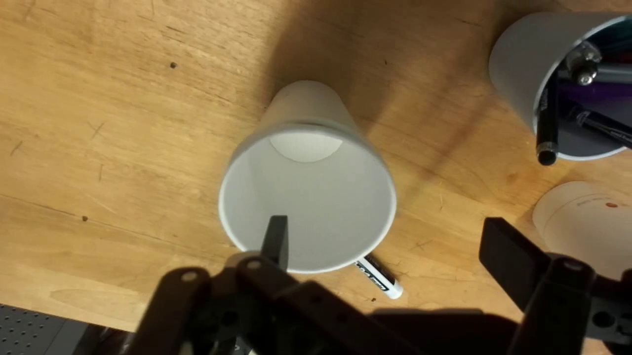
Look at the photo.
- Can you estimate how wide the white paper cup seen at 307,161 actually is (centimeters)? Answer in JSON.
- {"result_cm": 8.4}
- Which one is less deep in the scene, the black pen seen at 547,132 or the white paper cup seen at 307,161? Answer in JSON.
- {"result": "black pen"}
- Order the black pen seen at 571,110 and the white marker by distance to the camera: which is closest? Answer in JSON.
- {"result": "black pen"}
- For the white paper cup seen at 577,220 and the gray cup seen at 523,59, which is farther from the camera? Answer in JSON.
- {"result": "white paper cup"}
